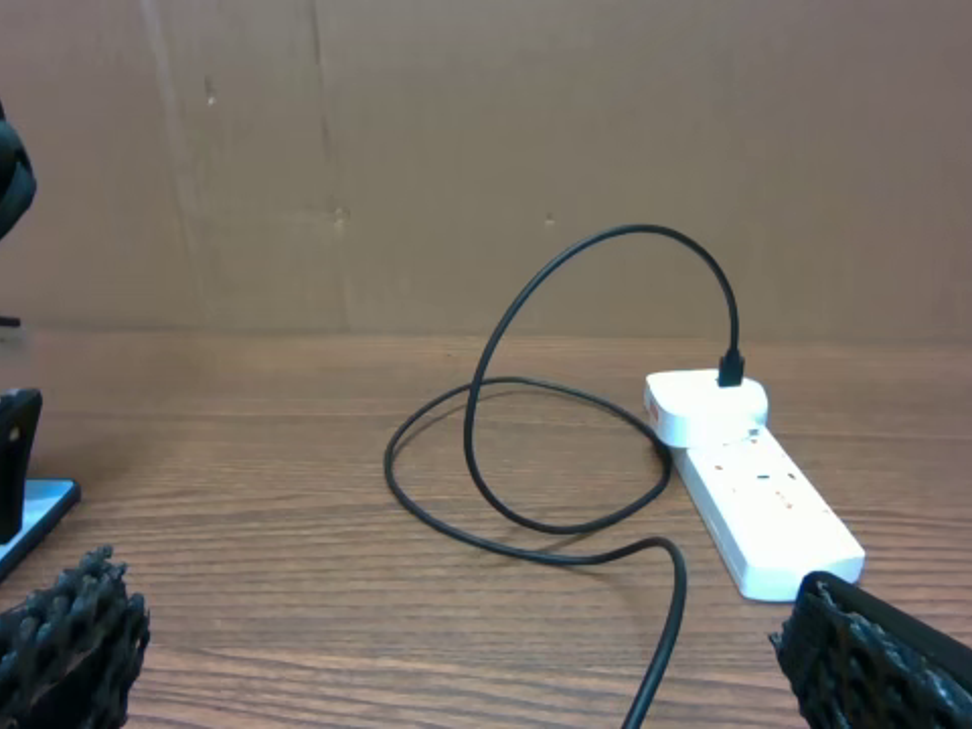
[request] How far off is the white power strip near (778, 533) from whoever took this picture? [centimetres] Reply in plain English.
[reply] About 34.3 cm.
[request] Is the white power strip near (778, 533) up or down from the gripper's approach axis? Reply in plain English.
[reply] Shift down.
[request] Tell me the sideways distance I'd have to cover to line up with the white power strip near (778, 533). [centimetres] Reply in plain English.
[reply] 15.8 cm to the right.
